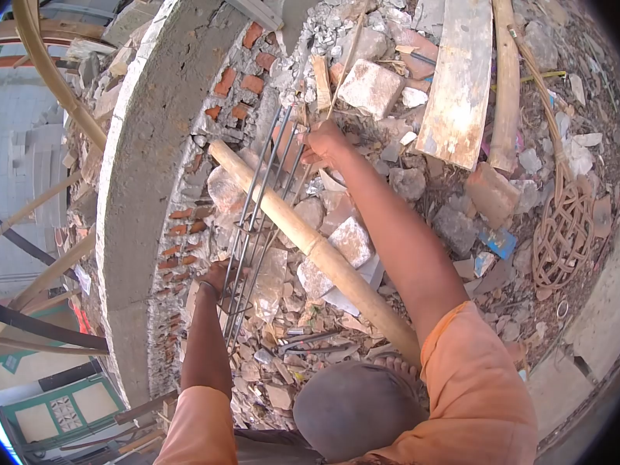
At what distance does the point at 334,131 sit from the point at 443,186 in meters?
0.24

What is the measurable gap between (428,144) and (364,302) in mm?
299

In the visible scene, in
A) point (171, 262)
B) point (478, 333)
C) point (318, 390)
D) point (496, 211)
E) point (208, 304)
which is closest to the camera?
point (478, 333)

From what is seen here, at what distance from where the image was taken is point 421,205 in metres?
0.44

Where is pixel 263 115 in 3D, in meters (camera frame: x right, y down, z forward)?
(-0.114, -0.295, 0.540)

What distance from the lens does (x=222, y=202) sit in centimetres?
48.7

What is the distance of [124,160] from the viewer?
34.4 cm

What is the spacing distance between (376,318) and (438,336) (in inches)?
6.34

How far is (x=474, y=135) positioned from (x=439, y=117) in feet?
0.24

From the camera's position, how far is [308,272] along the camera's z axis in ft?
1.42

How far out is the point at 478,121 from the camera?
302 millimetres

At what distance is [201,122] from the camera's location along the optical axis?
17.54 inches

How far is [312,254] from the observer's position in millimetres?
399

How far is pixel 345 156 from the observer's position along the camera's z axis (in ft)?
1.20

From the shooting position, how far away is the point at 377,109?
0.38m

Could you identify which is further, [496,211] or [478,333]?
[496,211]

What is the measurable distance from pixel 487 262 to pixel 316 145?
430 millimetres

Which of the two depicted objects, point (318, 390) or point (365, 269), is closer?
point (318, 390)

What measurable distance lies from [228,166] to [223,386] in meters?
0.43

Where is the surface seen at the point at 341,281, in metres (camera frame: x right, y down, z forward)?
(0.052, 0.081, 0.381)

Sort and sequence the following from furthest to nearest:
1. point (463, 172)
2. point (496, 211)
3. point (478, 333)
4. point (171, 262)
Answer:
point (171, 262) > point (463, 172) > point (496, 211) > point (478, 333)

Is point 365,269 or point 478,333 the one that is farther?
point 365,269

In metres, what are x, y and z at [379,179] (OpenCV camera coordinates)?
(0.104, -0.078, 0.337)
